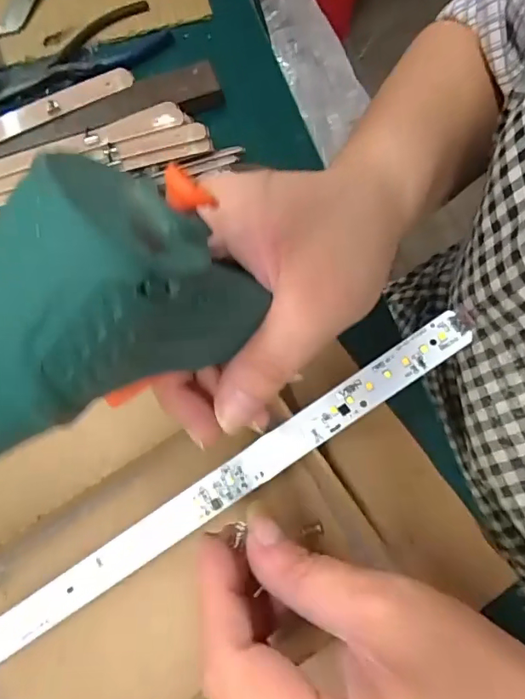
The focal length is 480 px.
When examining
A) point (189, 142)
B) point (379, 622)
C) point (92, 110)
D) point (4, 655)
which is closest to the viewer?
point (379, 622)

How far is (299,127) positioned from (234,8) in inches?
5.36

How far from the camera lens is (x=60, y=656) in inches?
9.25

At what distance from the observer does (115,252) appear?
0.291ft

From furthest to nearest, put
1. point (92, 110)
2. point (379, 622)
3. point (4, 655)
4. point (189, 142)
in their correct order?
1. point (92, 110)
2. point (189, 142)
3. point (4, 655)
4. point (379, 622)

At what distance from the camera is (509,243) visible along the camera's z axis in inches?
8.46

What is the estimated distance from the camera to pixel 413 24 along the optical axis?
1.498 m

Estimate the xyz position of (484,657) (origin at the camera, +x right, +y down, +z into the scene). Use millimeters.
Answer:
(60, 86, 148)

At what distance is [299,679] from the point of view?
0.432 feet

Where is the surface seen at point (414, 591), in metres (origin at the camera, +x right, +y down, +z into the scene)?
(0.045, 0.074, 0.159)

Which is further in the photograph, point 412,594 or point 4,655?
point 4,655

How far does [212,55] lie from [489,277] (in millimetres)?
267

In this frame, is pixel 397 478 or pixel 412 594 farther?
pixel 397 478

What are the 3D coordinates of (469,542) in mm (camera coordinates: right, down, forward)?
(101, 96, 262)

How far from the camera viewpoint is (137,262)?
0.091 meters

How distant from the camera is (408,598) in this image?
0.156 m

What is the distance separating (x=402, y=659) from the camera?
141 millimetres

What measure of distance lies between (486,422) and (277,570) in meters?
0.132

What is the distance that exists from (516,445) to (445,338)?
57mm

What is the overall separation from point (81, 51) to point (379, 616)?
0.401 metres

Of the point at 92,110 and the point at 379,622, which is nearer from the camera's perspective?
the point at 379,622

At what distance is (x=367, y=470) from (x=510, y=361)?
8.9 cm

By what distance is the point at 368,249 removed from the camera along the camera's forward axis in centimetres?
16.9
